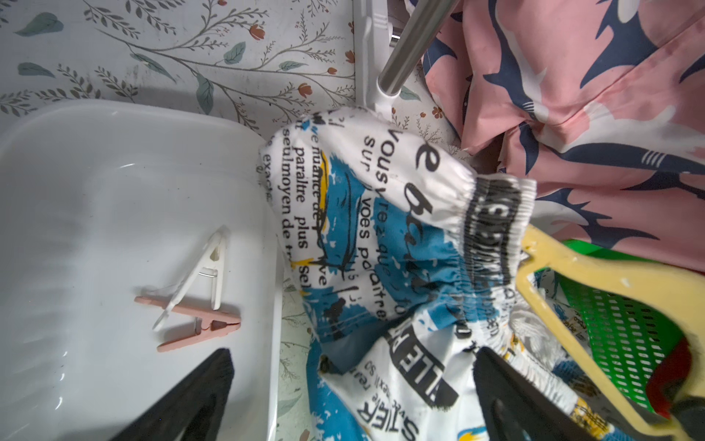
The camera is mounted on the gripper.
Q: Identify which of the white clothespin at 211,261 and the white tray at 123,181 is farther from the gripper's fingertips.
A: the white tray
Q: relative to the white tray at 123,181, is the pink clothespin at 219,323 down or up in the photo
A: down
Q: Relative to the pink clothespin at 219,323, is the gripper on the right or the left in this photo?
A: right
